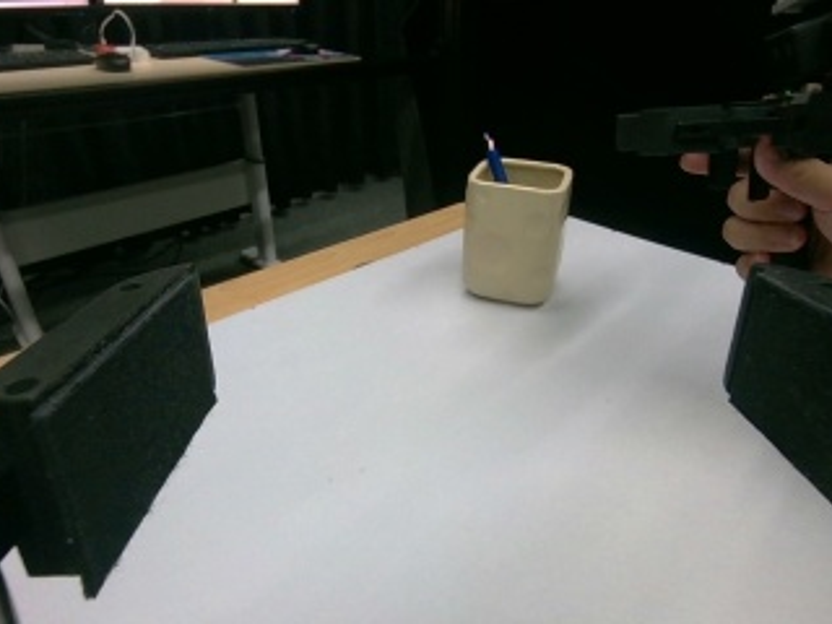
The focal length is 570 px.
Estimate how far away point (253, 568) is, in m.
0.271
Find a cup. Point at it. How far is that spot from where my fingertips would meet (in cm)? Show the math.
Where the fingertips would meet: pixel (479, 322), depth ≈ 11.2 cm
Cup: pixel (516, 222), depth ≈ 45.6 cm
Ahead = object depth − fingertip depth = 45.6 − 11.2 = 34.4 cm
Right of the fingertips ≈ 6.0 cm
Down from the fingertips ≈ -7.5 cm
Straight-line distance = √(ahead² + right² + down²) = √(34.4² + 6.0² + (-7.5)²) = 35.7 cm
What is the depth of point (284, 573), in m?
0.268
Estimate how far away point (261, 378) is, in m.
0.401
